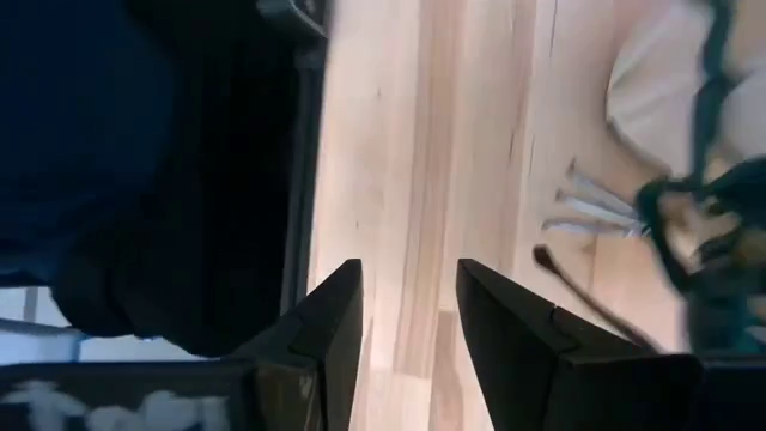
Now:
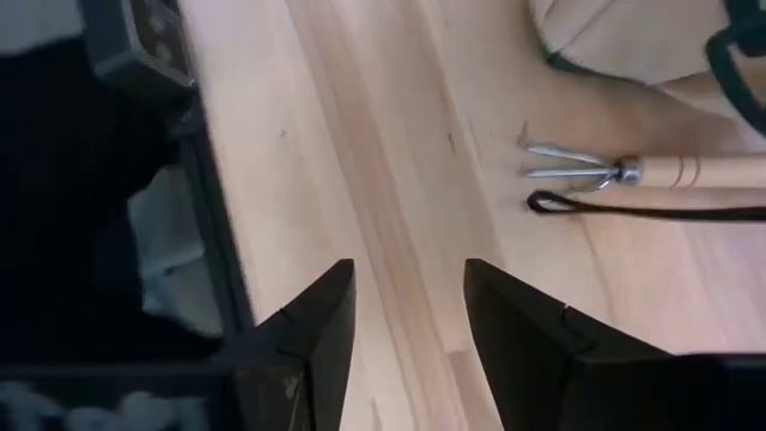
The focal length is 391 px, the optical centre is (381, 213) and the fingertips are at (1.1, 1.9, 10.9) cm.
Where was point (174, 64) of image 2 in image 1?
[315, 15]
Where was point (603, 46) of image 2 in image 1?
[651, 132]
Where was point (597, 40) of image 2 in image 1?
[647, 125]
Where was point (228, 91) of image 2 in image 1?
[349, 50]
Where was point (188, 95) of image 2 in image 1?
[317, 36]
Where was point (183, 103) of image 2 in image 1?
[313, 42]
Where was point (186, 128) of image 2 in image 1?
[309, 65]
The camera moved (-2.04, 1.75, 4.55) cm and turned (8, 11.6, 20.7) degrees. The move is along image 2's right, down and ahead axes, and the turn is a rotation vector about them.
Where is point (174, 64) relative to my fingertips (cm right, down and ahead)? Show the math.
In image 1: (315, 15)
Lens distortion: small
Without the rotation = (315, 15) rotated by (-8, -11.6, -20.7) degrees = (178, 117)
Disparity in y = 117 - 64 = 53 px
Pixels from centre = 117 - 213 = -96 px
Depth = (focal length * move down - pixels from centre * move ahead) / disparity = (391 * 1.75 - (-96) * 4.55) / 53 = (684.25 - (-436.8)) / 53 = 1121.05 / 53 = 21.2 cm
Right of the camera = (x - centre x) * depth / focal length = (174 - 381) * 21.2 / 391 = -11.2 cm
Down from the camera = (y - centre y) * depth / focal length = (64 - 213) * 21.2 / 391 = -8.1 cm
Offset = (right, down, depth) - fingertips = (-11.2, -8.1, 21.2) - (1.1, 1.9, 10.9) = (-12.3, -10.0, 10.3) cm
Between the fingers? no
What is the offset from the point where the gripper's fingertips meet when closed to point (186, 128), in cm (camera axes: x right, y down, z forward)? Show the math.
In image 1: (309, 65)
Lens distortion: small
Without the rotation = (309, 65) rotated by (-8, -11.6, -20.7) degrees = (188, 166)
Disparity in y = 166 - 128 = 38 px
Pixels from centre = 166 - 213 = -47 px
Depth = (focal length * move down - pixels from centre * move ahead) / disparity = (391 * 1.75 - (-47) * 4.55) / 38 = (684.25 - (-213.85)) / 38 = 898.1 / 38 = 23.6 cm
Right of the camera = (x - centre x) * depth / focal length = (186 - 381) * 23.6 / 391 = -11.8 cm
Down from the camera = (y - centre y) * depth / focal length = (128 - 213) * 23.6 / 391 = -5.1 cm
Offset = (right, down, depth) - fingertips = (-11.8, -5.1, 23.6) - (1.1, 1.9, 10.9) = (-12.9, -7.0, 12.7) cm
Between the fingers? no
